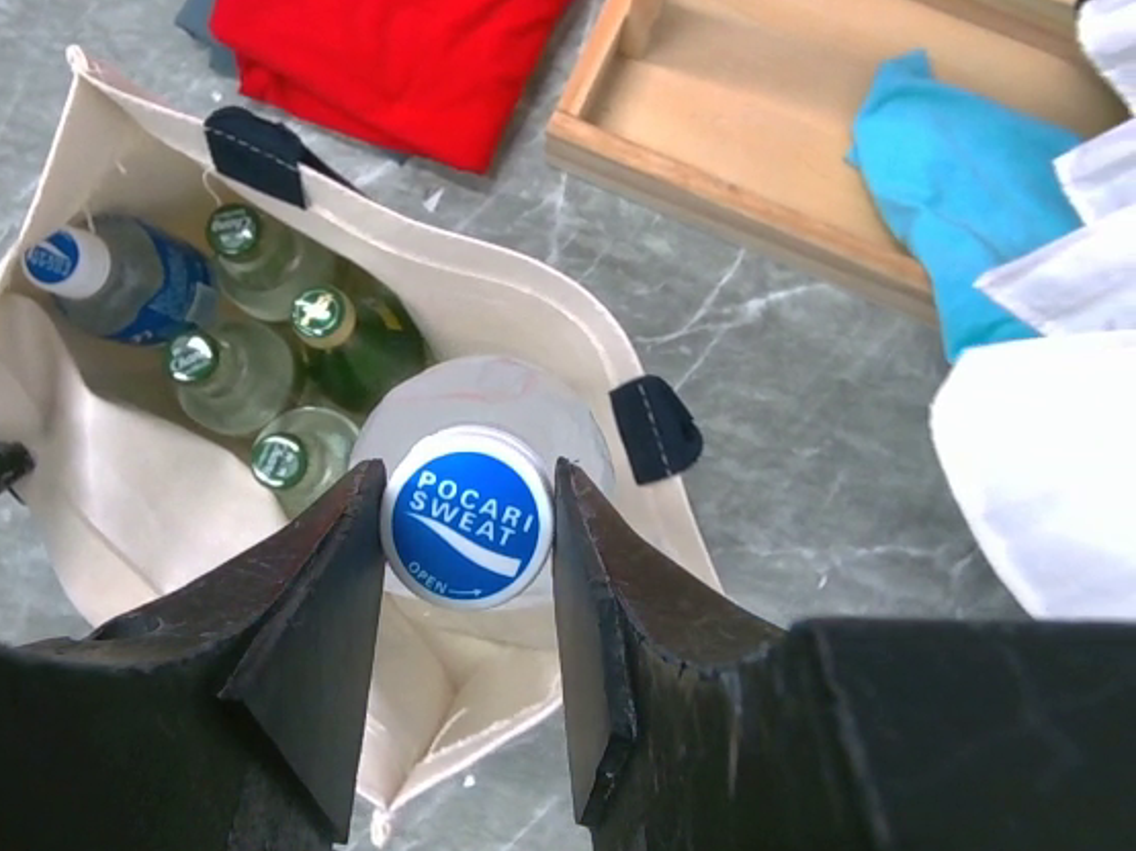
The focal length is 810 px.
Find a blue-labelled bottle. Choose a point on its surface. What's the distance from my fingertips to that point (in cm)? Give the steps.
Where the fingertips would meet: at (467, 482), depth ≈ 14.9 cm
Blue-labelled bottle: at (127, 283), depth ≈ 37.6 cm
Ahead = object depth − fingertip depth = 37.6 − 14.9 = 22.7 cm
Right of the fingertips ≈ -16.8 cm
Down from the fingertips ≈ -6.5 cm
Straight-line distance = √(ahead² + right² + down²) = √(22.7² + (-16.8)² + (-6.5)²) = 29.0 cm
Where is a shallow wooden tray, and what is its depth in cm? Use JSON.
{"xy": [756, 9], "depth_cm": 57.5}
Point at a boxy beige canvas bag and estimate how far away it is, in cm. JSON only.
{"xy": [142, 504], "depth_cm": 36.3}
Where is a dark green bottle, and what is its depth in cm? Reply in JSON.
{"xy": [342, 344], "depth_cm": 40.3}
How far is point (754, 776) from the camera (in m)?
0.04
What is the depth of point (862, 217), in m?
0.55
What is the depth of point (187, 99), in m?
0.58
